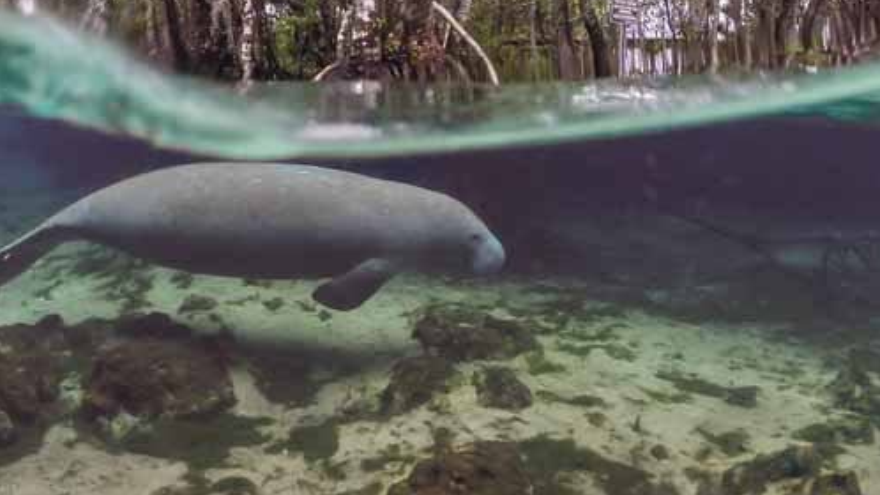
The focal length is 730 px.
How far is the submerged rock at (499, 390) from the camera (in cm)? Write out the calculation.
Edge pixels: (476, 389), (530, 390)
Real span ≈ 33.6 cm
Span in pixels = √((530 − 476)² + (390 − 389)²) = 54 px
Depth = focal length × real span ÷ span in pixels = 730 × 33.6 ÷ 54 = 454.2 cm
